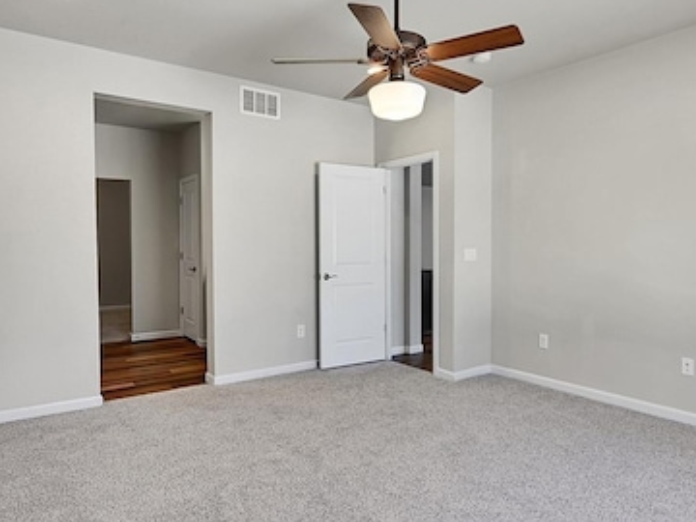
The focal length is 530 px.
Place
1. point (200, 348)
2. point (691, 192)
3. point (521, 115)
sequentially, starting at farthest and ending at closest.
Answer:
1. point (200, 348)
2. point (521, 115)
3. point (691, 192)

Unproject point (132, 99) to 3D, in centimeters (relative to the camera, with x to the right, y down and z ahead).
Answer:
(-167, -126, 420)

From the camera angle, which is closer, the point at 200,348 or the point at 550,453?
the point at 550,453

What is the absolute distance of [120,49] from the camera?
4.01 metres

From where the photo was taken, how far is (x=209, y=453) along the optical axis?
315 centimetres

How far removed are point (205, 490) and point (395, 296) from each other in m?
3.45

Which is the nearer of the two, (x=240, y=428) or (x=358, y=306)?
(x=240, y=428)

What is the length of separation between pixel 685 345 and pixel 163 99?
4263mm

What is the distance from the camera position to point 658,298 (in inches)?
144

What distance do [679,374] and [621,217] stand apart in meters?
1.17

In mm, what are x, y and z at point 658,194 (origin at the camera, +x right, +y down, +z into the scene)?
(2188, -468, 3655)

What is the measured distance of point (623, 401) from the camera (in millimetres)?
3877

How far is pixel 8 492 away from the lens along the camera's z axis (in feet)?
8.79

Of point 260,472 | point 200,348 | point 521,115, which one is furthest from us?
point 200,348

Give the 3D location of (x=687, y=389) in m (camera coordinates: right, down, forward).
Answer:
(2.30, 0.87, 3.51)

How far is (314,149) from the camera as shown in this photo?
203 inches

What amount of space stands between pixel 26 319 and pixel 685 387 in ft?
15.0

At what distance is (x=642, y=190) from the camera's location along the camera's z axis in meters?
3.74

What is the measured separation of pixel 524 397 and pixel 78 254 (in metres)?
3.57

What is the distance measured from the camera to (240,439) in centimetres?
336

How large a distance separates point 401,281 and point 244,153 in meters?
2.25

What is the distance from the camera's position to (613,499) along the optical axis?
2.49m

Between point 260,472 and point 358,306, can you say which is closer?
point 260,472
